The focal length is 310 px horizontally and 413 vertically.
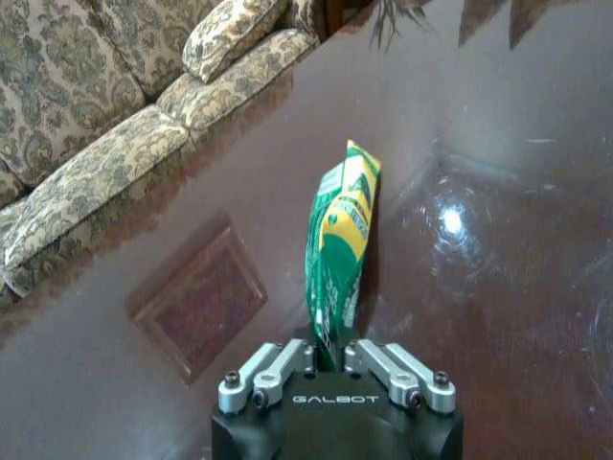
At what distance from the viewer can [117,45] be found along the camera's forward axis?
1321mm

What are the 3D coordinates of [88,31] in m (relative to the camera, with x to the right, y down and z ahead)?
(-0.909, -0.632, 1.272)

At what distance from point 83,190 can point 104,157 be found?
0.134 meters

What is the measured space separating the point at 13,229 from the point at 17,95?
47.1 centimetres

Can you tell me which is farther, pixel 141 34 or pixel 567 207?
pixel 141 34

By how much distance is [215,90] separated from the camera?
1068 millimetres

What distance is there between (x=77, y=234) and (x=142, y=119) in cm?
50.4

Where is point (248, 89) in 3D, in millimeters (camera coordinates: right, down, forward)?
(-205, -370, 1048)

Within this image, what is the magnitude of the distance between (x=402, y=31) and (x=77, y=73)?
1322mm

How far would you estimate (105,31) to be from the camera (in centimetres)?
130.0

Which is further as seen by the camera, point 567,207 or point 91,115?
point 91,115

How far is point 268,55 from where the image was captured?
1.108 metres

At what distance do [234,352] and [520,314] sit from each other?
0.241 metres

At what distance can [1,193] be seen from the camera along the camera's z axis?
1.201m

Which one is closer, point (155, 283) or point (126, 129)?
point (155, 283)

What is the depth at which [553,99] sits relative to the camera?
0.342m

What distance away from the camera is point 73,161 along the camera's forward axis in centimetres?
118.3

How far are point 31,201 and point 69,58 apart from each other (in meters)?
0.473

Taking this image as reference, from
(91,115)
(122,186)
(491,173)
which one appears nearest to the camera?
(491,173)

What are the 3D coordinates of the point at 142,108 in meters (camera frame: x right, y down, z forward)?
(-0.757, -0.431, 1.402)

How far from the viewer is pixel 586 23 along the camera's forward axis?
40.7 centimetres

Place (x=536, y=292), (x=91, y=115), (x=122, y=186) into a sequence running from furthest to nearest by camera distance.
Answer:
(x=91, y=115) > (x=122, y=186) > (x=536, y=292)

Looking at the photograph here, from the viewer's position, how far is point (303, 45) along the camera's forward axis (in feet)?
3.673
